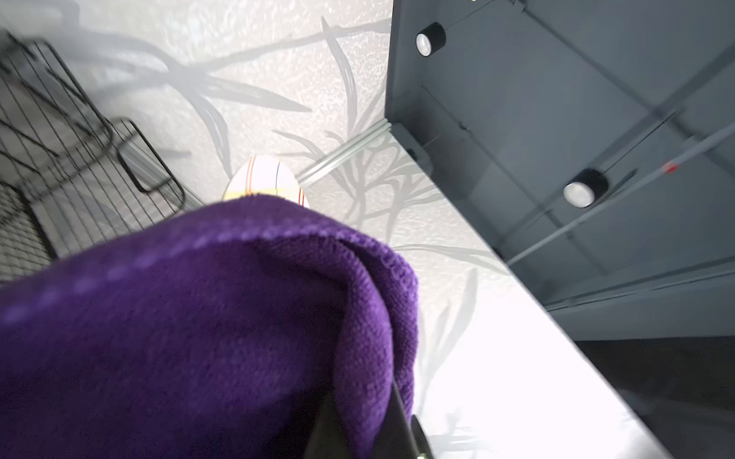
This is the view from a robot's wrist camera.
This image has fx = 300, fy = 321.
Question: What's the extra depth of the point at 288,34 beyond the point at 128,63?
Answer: Roughly 11.8 cm

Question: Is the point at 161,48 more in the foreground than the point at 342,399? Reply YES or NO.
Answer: NO

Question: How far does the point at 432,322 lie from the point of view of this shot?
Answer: Roughly 76.9 cm

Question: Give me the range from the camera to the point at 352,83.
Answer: Roughly 71.6 cm

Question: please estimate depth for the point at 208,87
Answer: Roughly 50.0 cm

